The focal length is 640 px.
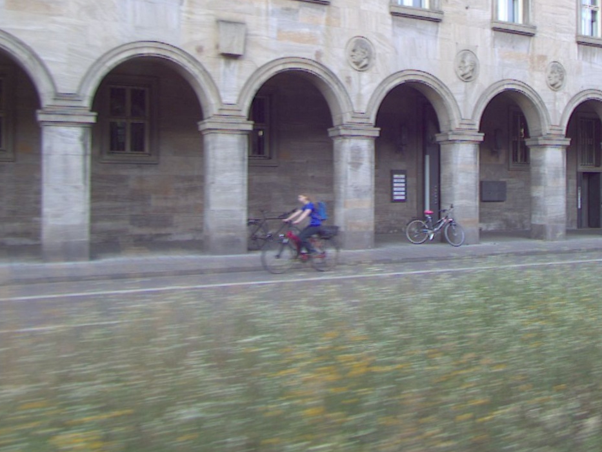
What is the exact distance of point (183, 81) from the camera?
1862cm

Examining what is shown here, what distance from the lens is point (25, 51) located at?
13804mm

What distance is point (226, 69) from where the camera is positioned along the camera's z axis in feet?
51.1

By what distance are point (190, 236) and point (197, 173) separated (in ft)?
5.87

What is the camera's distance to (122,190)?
18.2 metres

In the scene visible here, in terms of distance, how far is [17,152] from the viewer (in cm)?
1708

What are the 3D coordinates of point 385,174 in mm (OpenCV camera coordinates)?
(2911, -1697, 21449)

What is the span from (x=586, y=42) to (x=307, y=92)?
378 inches

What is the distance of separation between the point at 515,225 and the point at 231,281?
1475cm

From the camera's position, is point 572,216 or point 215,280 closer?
point 215,280

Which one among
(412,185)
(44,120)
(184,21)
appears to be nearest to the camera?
(44,120)

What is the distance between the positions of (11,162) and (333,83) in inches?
337

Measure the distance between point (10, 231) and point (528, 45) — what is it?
52.1 ft

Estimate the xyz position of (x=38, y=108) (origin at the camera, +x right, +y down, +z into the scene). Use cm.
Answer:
(-685, -299, 1716)

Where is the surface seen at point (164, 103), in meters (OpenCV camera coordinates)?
(-3.88, -3.40, 18.48)

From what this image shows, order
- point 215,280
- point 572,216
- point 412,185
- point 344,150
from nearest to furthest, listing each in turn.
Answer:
1. point 215,280
2. point 344,150
3. point 412,185
4. point 572,216

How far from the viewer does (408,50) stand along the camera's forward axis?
692 inches

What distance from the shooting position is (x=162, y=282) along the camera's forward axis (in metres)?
11.6

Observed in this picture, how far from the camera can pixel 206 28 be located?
15.3 metres

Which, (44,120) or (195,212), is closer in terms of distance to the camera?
(44,120)

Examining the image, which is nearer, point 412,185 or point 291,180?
point 291,180

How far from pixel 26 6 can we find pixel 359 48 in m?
8.01

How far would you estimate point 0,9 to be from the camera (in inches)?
535
